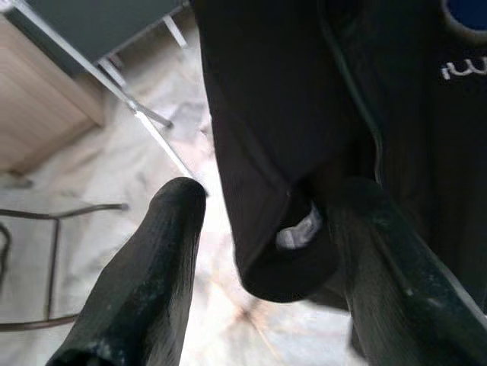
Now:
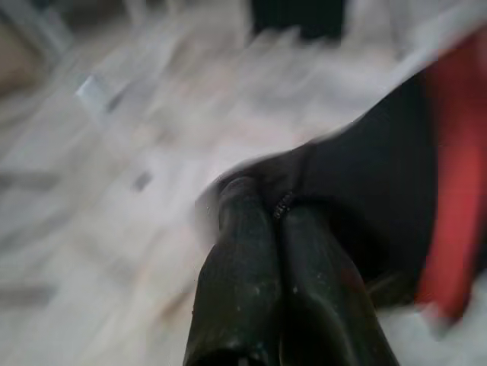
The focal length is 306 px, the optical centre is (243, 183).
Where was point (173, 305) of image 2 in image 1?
[248, 309]
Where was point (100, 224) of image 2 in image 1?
hidden
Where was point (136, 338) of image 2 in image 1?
[218, 343]
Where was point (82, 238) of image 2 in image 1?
hidden
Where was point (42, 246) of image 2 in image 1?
hidden
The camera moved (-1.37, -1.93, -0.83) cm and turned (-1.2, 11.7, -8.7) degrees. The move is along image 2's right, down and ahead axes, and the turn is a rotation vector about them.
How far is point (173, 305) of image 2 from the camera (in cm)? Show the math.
Same point in image 1: (248, 309)
Lens distortion: small
Corrected for the turn = (248, 309) rotated by (1.2, -11.7, 8.7) degrees = (166, 299)
Parallax in x = 166 - 173 = -7 px, too small to triangulate
Depth ≈ 77.6 cm
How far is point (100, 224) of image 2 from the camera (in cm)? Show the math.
Same point in image 1: hidden, so can't triangulate
Depth ≈ 89.8 cm
